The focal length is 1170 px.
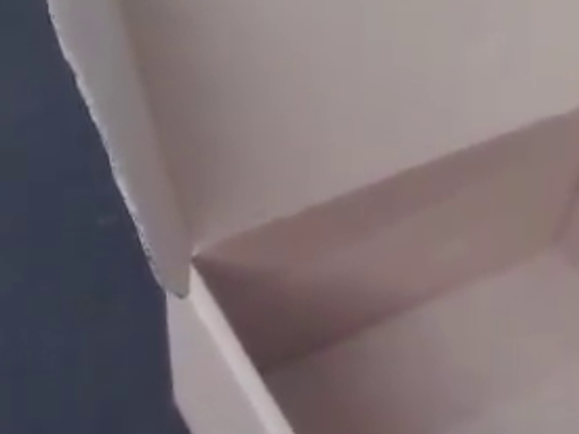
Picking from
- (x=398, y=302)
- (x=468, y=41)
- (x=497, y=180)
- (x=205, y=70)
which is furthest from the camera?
(x=398, y=302)

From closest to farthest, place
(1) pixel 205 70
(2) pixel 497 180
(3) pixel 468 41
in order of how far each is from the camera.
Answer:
(1) pixel 205 70
(3) pixel 468 41
(2) pixel 497 180

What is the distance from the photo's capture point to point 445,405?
0.411 m

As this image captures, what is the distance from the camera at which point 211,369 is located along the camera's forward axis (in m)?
0.337

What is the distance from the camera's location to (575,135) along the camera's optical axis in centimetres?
39.4

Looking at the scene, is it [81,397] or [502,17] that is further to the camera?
[81,397]

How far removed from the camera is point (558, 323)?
437 mm

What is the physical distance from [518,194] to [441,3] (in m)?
0.088

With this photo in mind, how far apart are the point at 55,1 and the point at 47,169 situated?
0.239 m

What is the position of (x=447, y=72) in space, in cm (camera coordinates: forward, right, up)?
(35.9, 4.9, 4.6)

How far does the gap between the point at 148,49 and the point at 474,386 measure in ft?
0.593

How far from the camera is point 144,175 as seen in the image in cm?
28.1

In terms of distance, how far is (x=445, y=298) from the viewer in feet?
1.441

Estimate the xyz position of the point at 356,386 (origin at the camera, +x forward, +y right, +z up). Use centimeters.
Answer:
(41.3, 2.4, -6.0)

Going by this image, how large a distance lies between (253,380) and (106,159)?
0.606 ft

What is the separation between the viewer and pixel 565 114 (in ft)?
1.248

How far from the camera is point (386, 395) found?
1.351 ft

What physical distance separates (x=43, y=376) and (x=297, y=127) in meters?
0.139

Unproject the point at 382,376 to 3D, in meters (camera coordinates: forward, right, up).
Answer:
(0.416, 0.033, -0.057)

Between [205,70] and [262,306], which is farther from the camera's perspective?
[262,306]

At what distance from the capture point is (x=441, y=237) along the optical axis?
406 mm

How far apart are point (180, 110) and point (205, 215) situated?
3.2 cm
